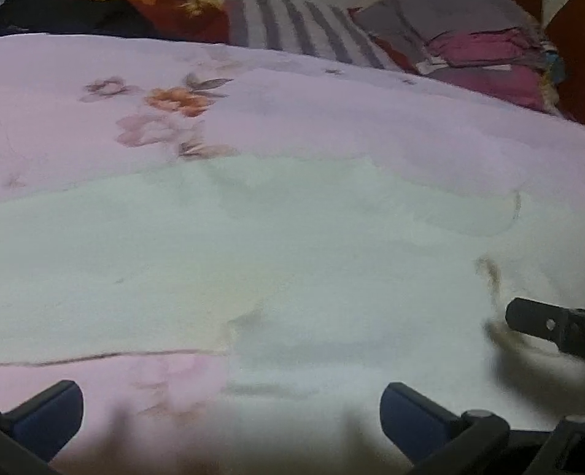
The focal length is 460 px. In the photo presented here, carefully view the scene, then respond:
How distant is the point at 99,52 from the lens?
16.57 inches

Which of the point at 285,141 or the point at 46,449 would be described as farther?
the point at 285,141

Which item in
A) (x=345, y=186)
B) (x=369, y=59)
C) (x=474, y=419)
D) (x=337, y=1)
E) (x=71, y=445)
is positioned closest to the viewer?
(x=474, y=419)

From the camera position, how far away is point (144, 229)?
0.263 m

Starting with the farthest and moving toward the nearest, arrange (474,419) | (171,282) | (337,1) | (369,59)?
1. (337,1)
2. (369,59)
3. (171,282)
4. (474,419)

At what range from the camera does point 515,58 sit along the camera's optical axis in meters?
1.274

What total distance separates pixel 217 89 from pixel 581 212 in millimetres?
392

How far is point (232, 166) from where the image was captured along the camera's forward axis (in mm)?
323

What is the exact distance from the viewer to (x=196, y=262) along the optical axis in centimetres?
25.4

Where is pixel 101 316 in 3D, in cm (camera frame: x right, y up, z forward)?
(-9.6, -3.9, 21.4)

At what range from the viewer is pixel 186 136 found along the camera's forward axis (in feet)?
1.109

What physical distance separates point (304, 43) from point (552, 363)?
1.267m

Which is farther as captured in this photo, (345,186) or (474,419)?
(345,186)

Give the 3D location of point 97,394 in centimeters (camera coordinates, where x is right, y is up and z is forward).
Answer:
(-8.8, -7.1, 18.5)

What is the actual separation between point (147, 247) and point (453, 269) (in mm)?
201

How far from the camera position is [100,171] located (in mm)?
291

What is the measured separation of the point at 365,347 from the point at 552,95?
153.3 centimetres

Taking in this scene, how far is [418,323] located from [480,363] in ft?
0.150

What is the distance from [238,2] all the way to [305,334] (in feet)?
5.283

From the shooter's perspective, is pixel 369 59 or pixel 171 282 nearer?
pixel 171 282

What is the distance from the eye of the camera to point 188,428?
18.5 centimetres

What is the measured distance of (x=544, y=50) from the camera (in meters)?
1.290

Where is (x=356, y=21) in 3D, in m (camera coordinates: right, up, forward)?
(0.265, 0.836, 1.621)
